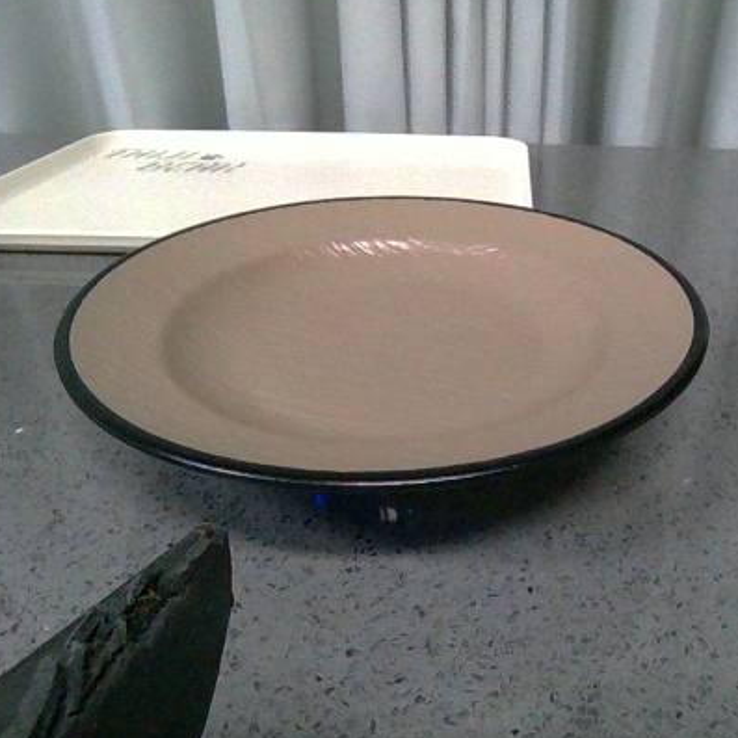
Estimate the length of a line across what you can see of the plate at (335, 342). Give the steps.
Real size ≈ 21.0 cm
Opposite edges: (56, 353), (707, 330)
Apparent size = √((707 − 56)² + (353 − 330)²) = 651 px
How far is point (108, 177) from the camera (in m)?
0.580
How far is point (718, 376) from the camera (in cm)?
32.1
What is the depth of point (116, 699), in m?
0.072
